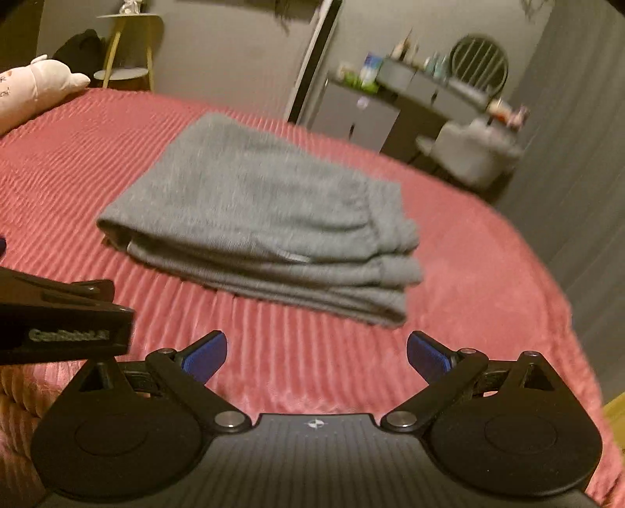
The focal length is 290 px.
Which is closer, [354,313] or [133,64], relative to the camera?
[354,313]

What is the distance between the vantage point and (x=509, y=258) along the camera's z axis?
51.1 cm

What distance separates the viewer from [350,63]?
138.7 cm

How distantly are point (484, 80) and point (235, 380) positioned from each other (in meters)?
1.988

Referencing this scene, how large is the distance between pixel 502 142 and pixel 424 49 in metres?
0.754

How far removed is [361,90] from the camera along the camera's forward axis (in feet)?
4.057

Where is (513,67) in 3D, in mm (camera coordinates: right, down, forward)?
(1273, -1265, 1203)

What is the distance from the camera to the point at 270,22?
4.257 ft

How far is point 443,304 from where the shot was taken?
13.79 inches

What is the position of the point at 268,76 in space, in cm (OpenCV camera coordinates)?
(-28.6, -120.0, 155.9)

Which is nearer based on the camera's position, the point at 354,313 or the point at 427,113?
the point at 354,313

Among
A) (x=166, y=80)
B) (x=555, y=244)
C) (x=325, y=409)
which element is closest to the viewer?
(x=325, y=409)

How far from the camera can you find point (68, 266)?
215mm

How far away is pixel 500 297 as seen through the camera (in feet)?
1.352

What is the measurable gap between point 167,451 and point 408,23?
1882 mm

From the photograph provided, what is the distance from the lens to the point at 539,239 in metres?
1.045

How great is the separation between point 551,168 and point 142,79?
2.441 meters

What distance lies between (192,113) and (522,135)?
5.469ft

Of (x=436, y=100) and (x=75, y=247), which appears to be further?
(x=436, y=100)

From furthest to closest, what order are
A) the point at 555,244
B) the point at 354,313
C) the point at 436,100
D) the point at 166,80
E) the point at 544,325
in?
the point at 166,80 > the point at 436,100 > the point at 555,244 > the point at 544,325 > the point at 354,313

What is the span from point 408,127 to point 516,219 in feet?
2.423

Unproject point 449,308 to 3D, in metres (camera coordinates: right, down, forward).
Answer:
(0.176, 0.055, 0.350)

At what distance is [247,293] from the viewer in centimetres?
27.7
